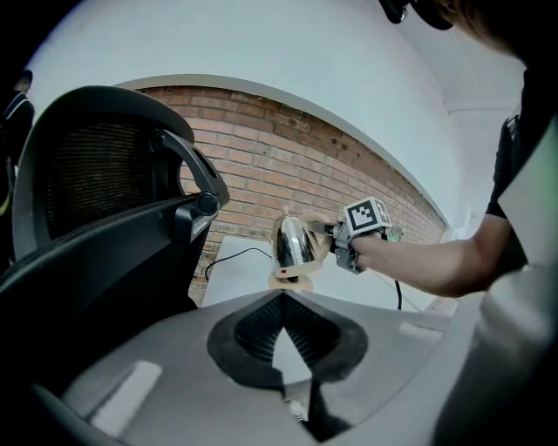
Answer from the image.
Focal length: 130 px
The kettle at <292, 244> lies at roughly 36.6 cm from the camera.
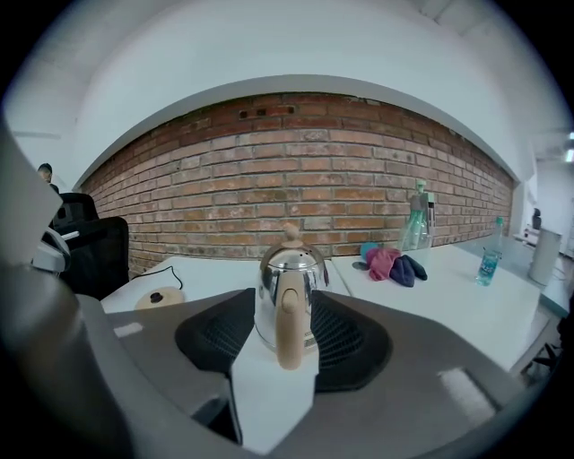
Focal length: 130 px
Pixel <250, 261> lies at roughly 57.7 cm from the camera.
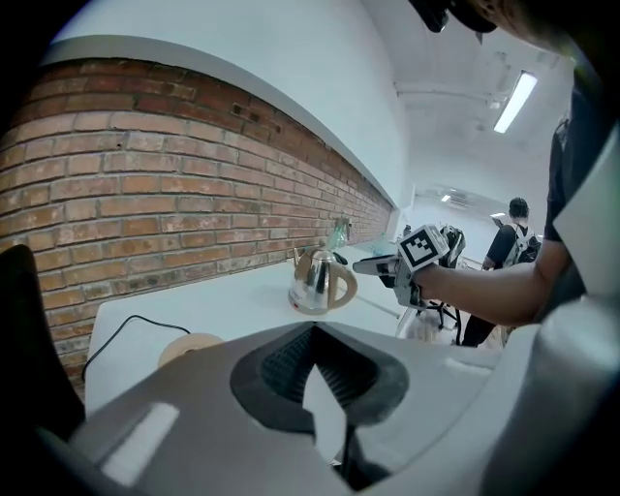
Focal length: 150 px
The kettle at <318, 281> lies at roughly 42.7 cm from the camera.
